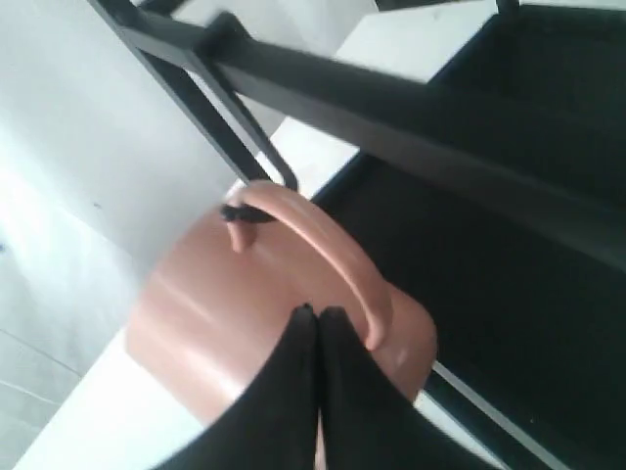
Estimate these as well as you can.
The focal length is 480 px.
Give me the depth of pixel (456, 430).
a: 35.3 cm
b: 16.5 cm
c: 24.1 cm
a: 35.3 cm
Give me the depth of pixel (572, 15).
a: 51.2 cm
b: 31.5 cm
b: 31.5 cm
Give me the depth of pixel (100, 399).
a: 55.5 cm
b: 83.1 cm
a: 55.5 cm
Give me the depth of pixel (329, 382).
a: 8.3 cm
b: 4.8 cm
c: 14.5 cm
a: 8.3 cm
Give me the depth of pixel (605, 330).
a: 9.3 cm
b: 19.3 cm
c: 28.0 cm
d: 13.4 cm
b: 19.3 cm
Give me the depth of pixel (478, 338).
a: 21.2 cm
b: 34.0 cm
a: 21.2 cm
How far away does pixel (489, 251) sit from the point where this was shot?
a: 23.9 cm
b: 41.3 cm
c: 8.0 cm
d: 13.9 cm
a: 23.9 cm
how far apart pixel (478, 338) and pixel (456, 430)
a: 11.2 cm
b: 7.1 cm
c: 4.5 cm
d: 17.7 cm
d: 17.7 cm
